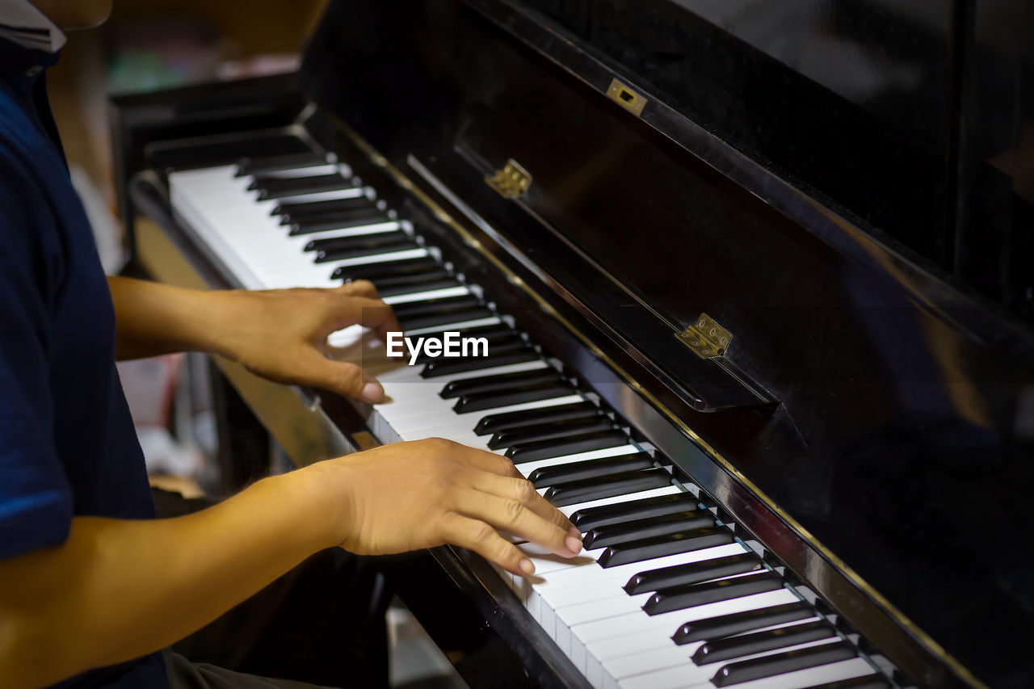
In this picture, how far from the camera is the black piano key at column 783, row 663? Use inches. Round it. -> 36 in
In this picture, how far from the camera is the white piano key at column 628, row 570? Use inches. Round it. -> 39 in
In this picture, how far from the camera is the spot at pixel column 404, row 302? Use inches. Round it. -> 50 in
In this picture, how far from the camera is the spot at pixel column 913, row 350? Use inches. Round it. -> 37 in
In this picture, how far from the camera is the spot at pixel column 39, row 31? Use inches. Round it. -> 33 in
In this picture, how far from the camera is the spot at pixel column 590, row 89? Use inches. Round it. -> 48 in
